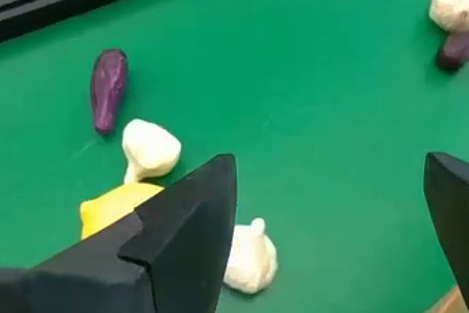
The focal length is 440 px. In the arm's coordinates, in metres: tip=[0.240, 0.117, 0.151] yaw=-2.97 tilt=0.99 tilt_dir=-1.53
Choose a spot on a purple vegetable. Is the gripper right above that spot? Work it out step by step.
Purple vegetable: pixel (108, 87)
Spot straight below the gripper: (249, 310)
Error right in the image ≈ -0.099 m
Error up in the image ≈ 0.122 m
Image right, in the arm's axes = (cos(yaw), sin(yaw)) = (cos(-2.97), sin(-2.97)) = (-0.985, -0.171)
Image up, in the arm's axes = (-sin(yaw), cos(yaw)) = (0.171, -0.985)
Move = error right · image right + error up · image up = -0.099 · (-0.985, -0.171) + 0.122 · (0.171, -0.985) = (0.118, -0.103) m
New position = tip + move = (0.240, 0.117) + (0.118, -0.103) = (0.358, 0.014) m
Distance to move = √(0.118² + (-0.103)²) = 0.157 m
Lined up (within 0.02 m)? 0.157 ≥ 0.02, so no
